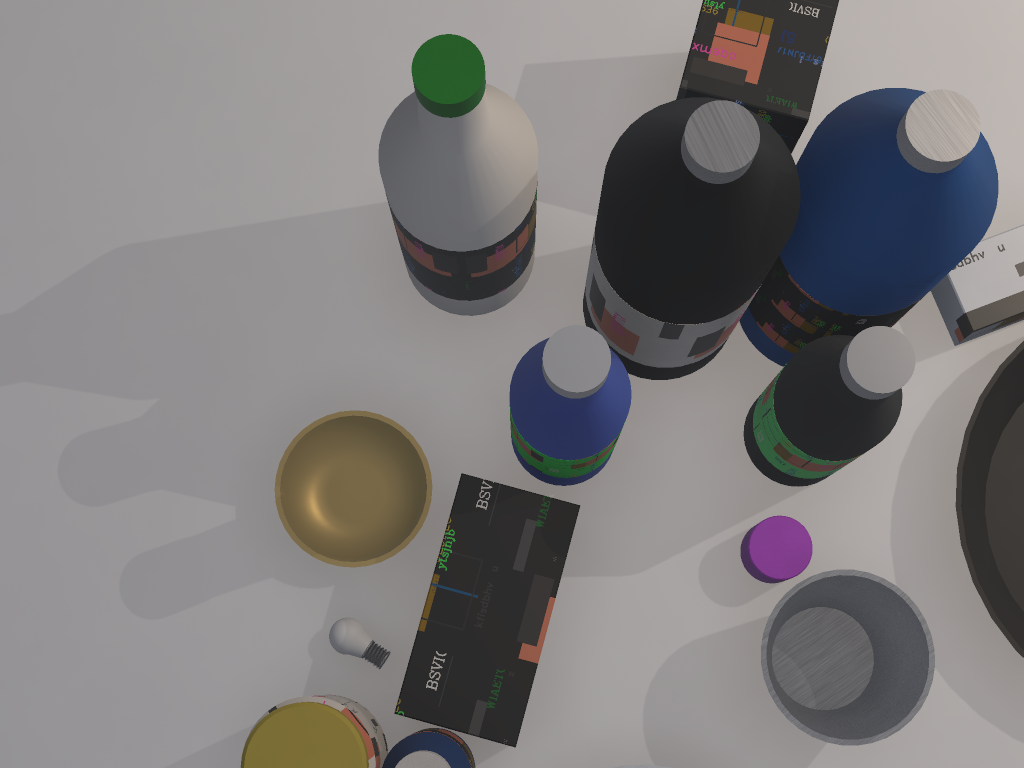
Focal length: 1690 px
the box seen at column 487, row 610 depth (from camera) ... 877 millimetres
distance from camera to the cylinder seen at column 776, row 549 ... 922 millimetres
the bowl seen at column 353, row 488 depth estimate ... 960 millimetres
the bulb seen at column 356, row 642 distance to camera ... 931 millimetres
